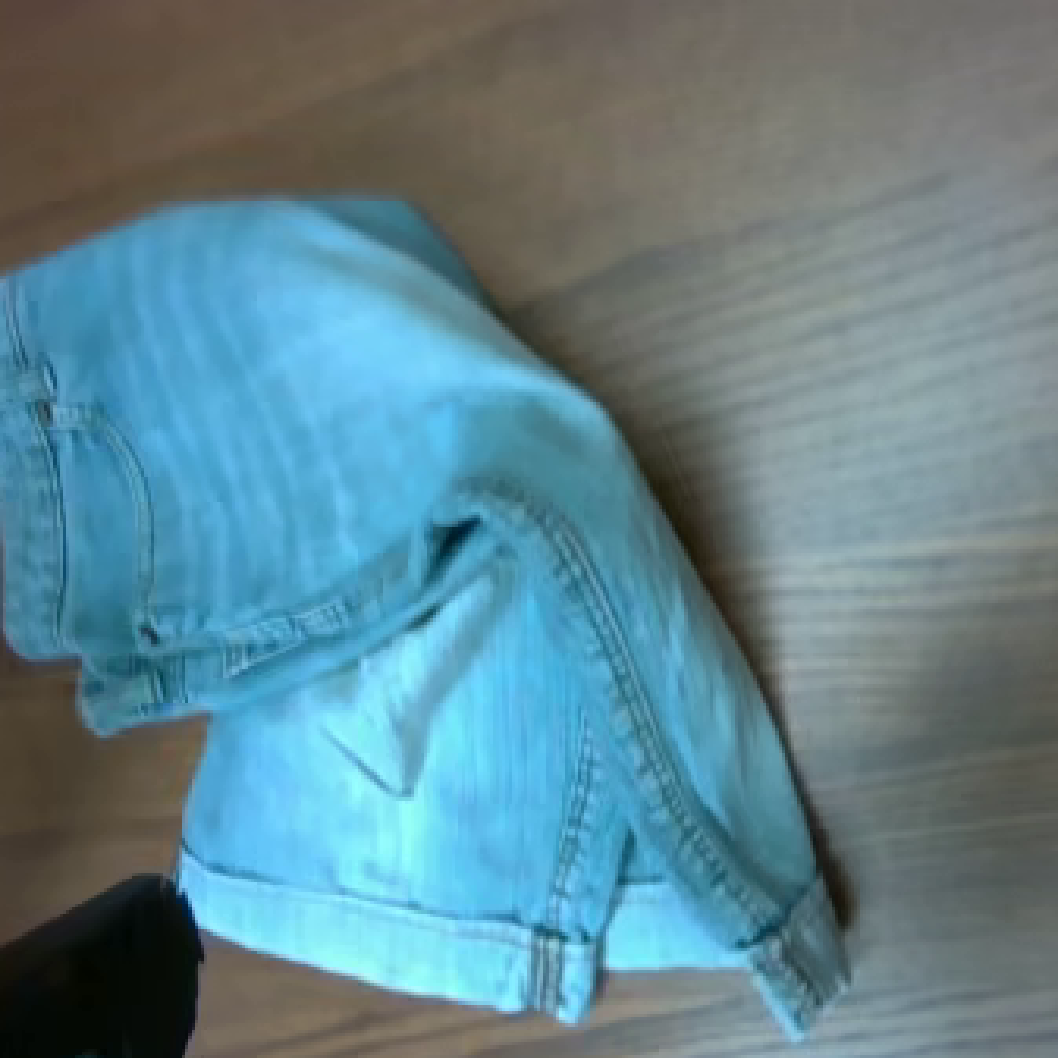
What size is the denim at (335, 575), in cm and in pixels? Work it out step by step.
Real size ≈ 33.3 cm
Edges: (141, 221), (580, 1020)
Size in the image = √((580 − 141)² + (1020 − 221)²) = 912 px
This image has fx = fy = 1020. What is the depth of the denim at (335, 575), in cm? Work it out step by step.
Distance = focal length × real size / size in the image = 1020 × 33.3 / 912 = 37.2 cm
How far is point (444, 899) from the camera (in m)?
0.40
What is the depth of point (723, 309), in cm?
37.4
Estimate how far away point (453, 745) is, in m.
0.38
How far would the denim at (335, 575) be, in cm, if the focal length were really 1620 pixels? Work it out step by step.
Distance = focal length × real size / size in the image = 1620 × 33.3 / 912 = 59.2 cm
